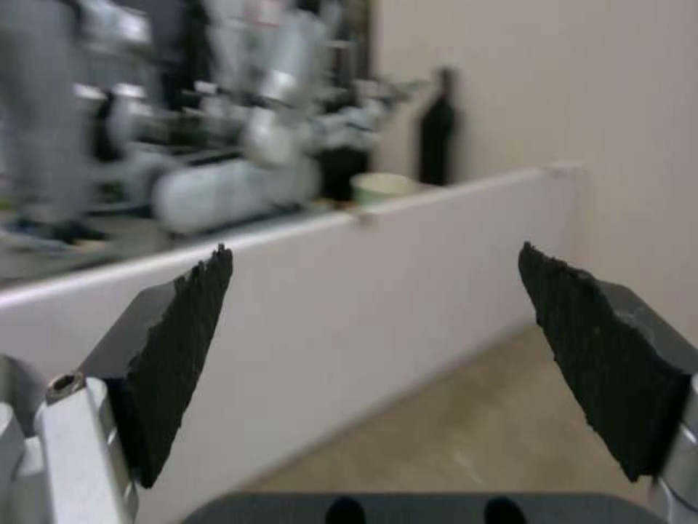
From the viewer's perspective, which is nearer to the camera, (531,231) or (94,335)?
(94,335)

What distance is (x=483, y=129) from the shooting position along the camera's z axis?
1.411 m

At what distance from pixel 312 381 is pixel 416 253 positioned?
335 millimetres

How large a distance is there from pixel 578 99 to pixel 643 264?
0.418 meters

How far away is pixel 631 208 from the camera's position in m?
1.029

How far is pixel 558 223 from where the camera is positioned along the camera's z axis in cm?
120.6

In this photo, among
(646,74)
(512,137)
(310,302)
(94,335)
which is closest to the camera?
(94,335)

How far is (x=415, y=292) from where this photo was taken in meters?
0.894

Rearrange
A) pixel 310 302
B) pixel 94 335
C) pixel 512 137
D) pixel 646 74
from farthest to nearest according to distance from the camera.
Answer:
pixel 512 137 > pixel 646 74 > pixel 310 302 > pixel 94 335

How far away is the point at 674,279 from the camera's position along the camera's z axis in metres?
0.973

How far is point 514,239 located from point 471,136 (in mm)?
515

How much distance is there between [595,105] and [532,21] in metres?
0.304

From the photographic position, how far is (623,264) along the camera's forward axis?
1068mm

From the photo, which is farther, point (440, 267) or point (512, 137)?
point (512, 137)

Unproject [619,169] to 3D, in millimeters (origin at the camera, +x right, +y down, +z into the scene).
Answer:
(791, -203, 1041)

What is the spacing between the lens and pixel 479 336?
3.627ft

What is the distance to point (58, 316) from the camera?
490mm

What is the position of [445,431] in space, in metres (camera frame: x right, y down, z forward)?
(0.230, 0.309, 0.862)

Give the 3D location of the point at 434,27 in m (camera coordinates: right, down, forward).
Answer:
(0.362, -0.761, 1.530)

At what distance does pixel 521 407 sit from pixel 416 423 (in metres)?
0.288

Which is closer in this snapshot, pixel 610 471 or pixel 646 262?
pixel 610 471

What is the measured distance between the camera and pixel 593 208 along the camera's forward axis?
111.3 cm

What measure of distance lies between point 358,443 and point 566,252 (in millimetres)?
867
